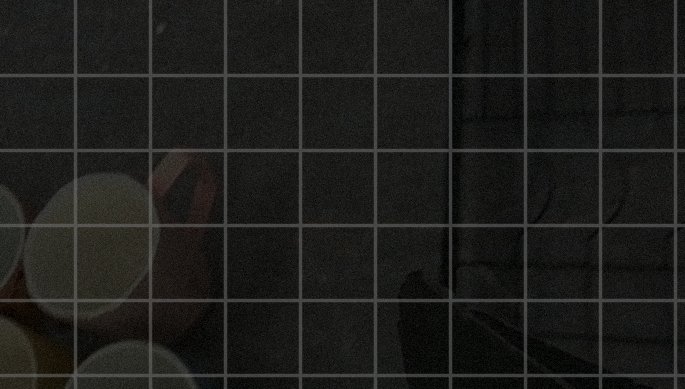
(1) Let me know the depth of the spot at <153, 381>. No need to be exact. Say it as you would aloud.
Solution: fifteen inches
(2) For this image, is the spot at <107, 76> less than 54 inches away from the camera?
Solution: yes
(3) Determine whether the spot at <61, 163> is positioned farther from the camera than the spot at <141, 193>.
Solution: yes
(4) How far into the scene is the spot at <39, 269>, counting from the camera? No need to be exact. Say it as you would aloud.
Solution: fifteen inches
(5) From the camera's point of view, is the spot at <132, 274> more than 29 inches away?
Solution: no
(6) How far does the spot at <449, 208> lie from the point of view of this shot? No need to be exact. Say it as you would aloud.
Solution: fifteen inches
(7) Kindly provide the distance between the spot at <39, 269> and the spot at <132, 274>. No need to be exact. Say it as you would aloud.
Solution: two inches
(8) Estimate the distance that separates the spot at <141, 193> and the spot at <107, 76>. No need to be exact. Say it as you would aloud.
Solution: nine inches
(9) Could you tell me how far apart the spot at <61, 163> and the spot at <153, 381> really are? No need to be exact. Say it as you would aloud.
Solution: nine inches
